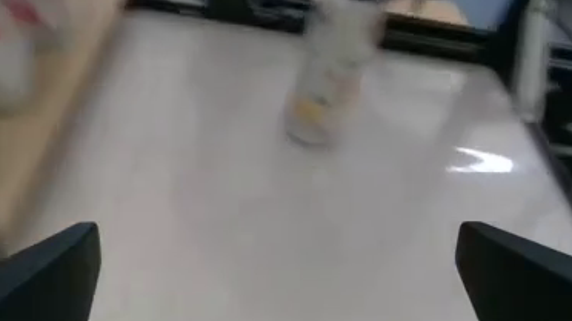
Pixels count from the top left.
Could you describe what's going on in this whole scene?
The view is quite blurry and looks across a glossy white surface, with a dark gripper finger at each lower corner. A pale, can-like object with some yellow on it stands toward the far side, and a bright reflection shines on the right. A tan strip runs along the left, with dark shapes along the back and right edges.
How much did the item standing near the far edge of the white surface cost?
Can't tell from the photo.
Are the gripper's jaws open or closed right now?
Open.
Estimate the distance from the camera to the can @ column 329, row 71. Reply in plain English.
45.3 centimeters or so.
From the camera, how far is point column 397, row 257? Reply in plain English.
Point column 397, row 257 sits about 43.8 centimeters away.
